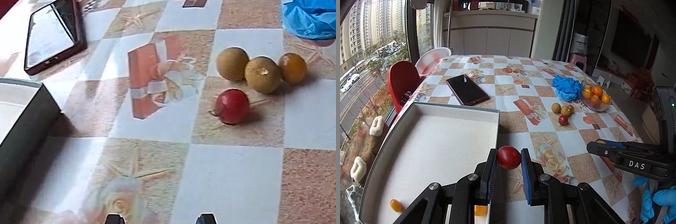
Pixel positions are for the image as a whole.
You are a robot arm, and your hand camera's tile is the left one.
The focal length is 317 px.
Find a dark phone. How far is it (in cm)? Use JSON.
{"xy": [56, 33], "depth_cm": 35.7}
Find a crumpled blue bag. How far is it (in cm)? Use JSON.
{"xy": [326, 0], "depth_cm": 22.8}
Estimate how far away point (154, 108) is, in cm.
24.5
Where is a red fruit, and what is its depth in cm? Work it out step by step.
Location: (232, 106)
Edge pixels: (218, 94), (246, 119)
Size in the image = sqrt((246 - 218)^2 + (119 - 94)^2) = 38 px
Physical size ≈ 2.5 cm
Distance = focal length * physical size / size in the image = 317 * 2.5 / 38 = 20.9 cm
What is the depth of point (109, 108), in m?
0.259
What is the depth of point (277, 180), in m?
0.182
